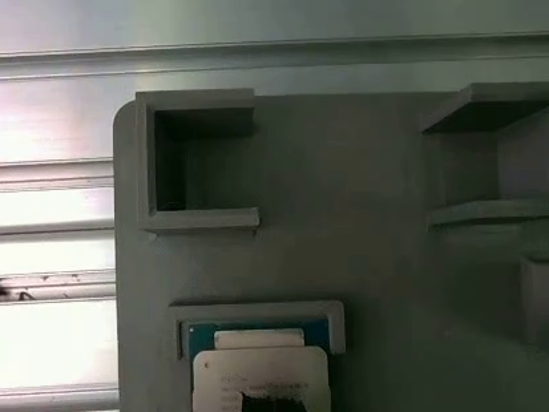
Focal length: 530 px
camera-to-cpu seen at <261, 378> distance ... 16 cm
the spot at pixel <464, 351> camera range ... 18 cm
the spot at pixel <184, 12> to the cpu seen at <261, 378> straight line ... 13 cm
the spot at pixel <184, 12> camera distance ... 19 cm
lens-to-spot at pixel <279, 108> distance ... 19 cm
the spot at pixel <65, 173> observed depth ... 19 cm
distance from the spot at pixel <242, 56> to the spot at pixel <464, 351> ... 13 cm
